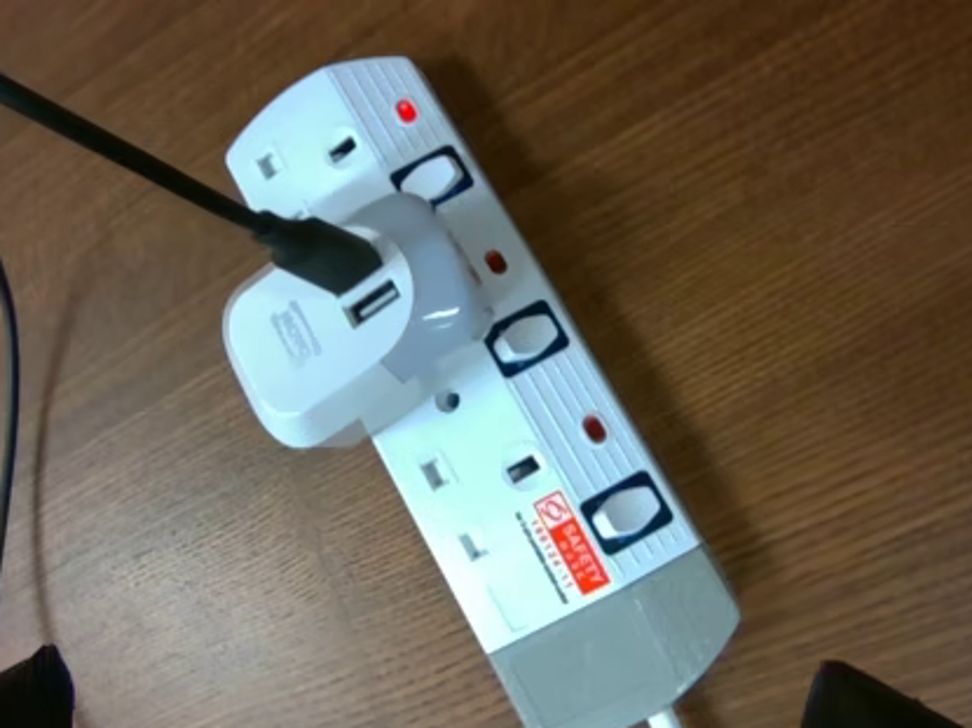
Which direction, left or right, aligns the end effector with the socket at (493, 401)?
The socket at (493, 401)? right.

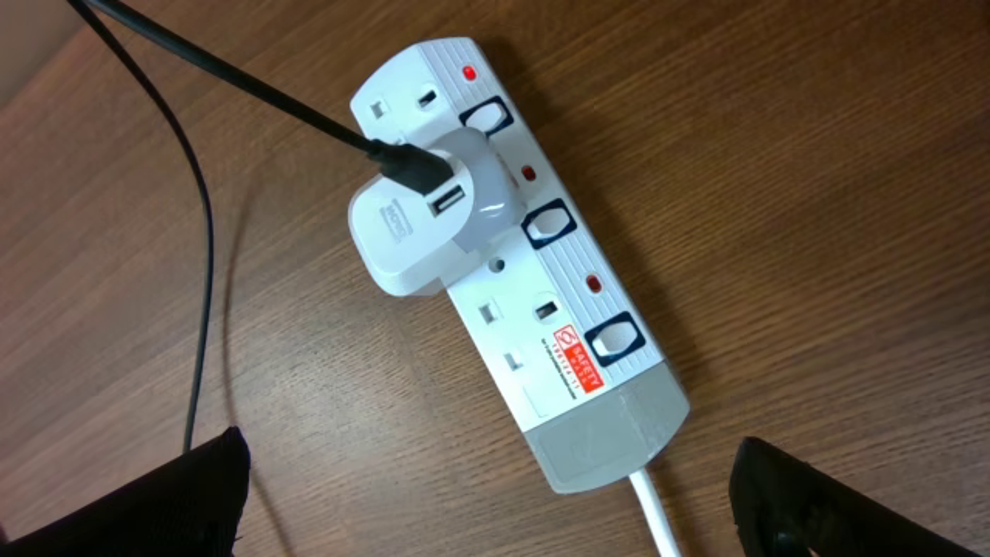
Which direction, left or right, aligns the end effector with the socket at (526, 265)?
The socket at (526, 265)? right.

